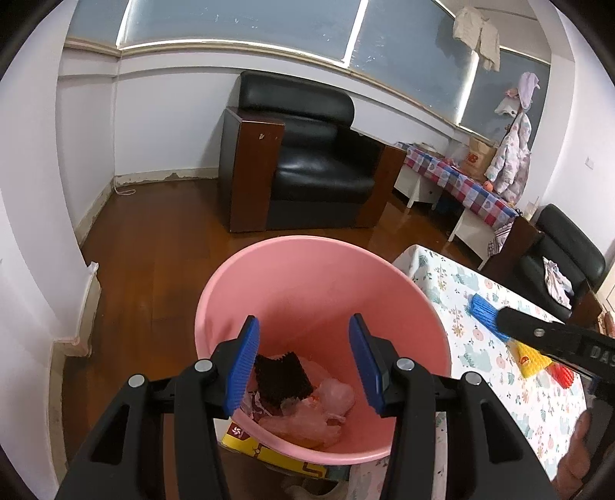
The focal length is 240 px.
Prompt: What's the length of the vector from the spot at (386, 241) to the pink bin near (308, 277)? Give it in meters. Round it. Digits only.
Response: 1.23

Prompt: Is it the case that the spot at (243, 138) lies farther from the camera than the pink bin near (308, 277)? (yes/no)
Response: yes

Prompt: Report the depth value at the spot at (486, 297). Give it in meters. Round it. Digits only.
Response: 0.32

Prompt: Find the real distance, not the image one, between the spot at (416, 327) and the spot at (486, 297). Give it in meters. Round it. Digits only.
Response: 0.22

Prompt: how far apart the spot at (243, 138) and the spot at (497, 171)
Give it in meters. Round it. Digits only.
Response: 1.85

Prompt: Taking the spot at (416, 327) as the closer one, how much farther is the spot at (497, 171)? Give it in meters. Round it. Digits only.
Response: 1.09

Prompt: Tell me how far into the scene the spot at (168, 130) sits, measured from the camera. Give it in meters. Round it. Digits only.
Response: 1.20

